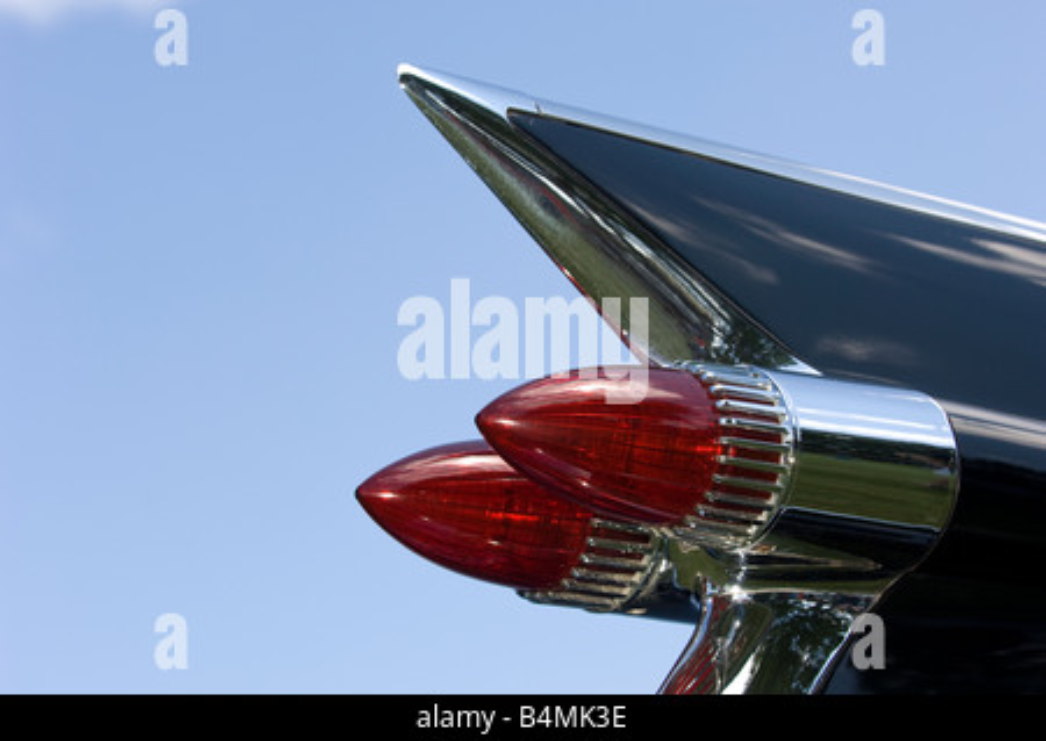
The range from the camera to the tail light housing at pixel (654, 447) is one hundred twenty-six centimetres.
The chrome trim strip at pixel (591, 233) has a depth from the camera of one hundred thirty-eight centimetres.
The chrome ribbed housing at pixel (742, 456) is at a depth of one hundred twenty-six centimetres.
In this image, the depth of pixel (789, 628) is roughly one hundred thirty-four centimetres.
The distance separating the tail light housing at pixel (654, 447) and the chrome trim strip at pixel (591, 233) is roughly seventeen centimetres.
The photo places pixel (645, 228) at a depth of one hundred thirty-six centimetres.
